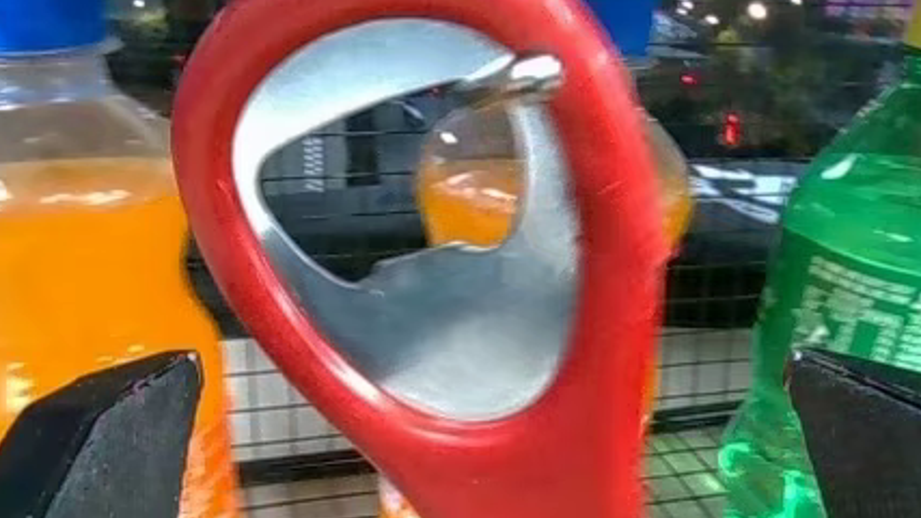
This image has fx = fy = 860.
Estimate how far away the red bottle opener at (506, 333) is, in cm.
9.9
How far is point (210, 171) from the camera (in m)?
0.097
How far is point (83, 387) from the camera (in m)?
0.087
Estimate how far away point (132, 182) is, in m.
0.169
